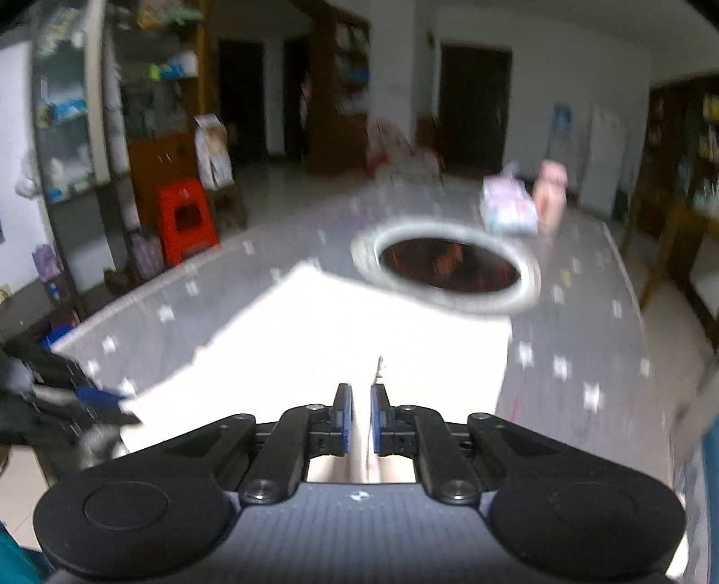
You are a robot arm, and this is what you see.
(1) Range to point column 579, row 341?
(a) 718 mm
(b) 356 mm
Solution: b
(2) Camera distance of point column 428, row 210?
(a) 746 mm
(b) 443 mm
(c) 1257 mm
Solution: a
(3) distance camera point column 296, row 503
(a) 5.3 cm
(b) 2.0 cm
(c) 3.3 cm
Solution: a
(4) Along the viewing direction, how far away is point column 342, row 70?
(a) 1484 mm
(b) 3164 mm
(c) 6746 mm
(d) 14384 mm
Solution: b
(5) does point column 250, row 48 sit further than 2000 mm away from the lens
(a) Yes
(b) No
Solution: a
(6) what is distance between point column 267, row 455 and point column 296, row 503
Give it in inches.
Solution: 0.8 in
